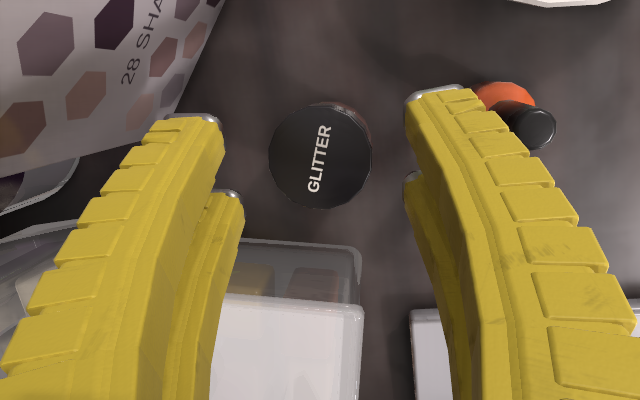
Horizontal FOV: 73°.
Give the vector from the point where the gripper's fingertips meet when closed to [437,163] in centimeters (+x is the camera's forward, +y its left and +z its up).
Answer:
(-4.1, -2.9, -0.2)

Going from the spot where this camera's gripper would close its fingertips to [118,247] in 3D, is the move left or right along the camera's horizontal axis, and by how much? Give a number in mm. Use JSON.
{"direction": "left", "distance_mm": 41}

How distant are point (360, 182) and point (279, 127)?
40 mm

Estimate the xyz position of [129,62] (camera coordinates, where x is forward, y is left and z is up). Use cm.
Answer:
(16.2, 7.1, 5.1)

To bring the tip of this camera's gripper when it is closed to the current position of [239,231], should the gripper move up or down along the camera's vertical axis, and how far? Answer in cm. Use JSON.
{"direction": "down", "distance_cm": 2.2}

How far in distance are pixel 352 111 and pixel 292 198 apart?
0.166ft

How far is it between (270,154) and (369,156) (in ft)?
0.13

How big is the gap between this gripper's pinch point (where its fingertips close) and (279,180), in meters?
0.04

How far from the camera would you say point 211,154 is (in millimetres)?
129

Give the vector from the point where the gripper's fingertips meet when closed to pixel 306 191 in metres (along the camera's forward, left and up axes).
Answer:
(0.036, 0.005, -0.007)

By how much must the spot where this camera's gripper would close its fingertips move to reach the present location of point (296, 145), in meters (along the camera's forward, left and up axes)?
(0.031, 0.009, 0.011)

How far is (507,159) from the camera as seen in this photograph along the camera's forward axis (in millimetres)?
99

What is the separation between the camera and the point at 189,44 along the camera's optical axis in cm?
20.2

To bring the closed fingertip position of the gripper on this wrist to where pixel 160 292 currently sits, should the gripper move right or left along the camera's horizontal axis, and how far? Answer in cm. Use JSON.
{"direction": "left", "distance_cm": 3.1}

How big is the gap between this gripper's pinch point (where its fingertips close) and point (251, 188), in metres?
0.10

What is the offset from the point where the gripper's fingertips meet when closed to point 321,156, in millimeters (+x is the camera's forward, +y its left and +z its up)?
(31, -1, 7)

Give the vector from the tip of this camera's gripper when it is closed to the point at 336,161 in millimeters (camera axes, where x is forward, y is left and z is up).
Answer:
(31, -7, 5)

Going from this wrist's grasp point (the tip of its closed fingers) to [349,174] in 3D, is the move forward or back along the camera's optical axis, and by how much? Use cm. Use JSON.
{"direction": "forward", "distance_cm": 3.2}

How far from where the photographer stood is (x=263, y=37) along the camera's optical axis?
216 mm

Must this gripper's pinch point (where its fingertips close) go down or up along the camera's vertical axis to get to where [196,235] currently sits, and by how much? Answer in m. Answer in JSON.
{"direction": "down", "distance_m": 0.022}
